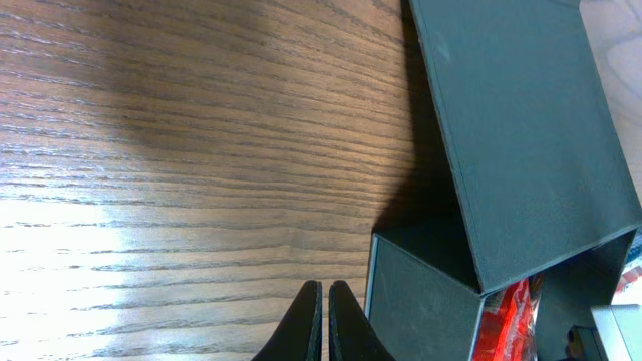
Determine the additional camera distance of the spot at pixel 242,335 over the spot at pixel 155,38. Tell me briefly.
Depth difference is 5.8 centimetres.

Tell me the distance from the camera to the spot at pixel 323,209. Tell me briefly.
About 19.4 centimetres from the camera.

How far is the spot at pixel 242,335 located from the spot at pixel 155,38? Tell me briefly.
It's about 15.9 centimetres.

what's the gap in depth from the spot at pixel 127,312 to the spot at pixel 272,276
Tell me briefly.
My estimate is 3.6 centimetres.

